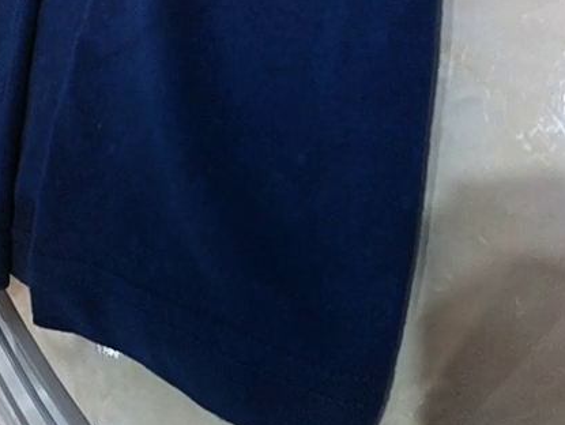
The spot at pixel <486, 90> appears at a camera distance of 8 centimetres.
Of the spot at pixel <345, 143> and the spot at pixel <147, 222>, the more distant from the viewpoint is the spot at pixel <147, 222>.
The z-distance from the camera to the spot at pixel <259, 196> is 11 centimetres.
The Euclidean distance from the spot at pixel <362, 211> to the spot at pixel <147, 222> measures 6 centimetres.
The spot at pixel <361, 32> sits 9 centimetres from the camera.
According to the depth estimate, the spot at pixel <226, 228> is 11 centimetres from the camera.
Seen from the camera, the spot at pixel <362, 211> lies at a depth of 9 centimetres.
